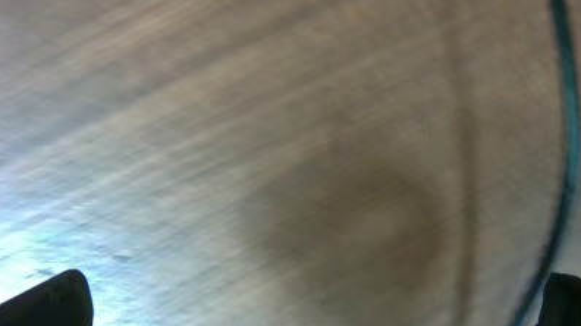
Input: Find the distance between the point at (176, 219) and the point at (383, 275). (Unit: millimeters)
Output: Close to 59 mm.
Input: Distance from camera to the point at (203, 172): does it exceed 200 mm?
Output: no
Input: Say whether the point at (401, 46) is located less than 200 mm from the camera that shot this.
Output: yes
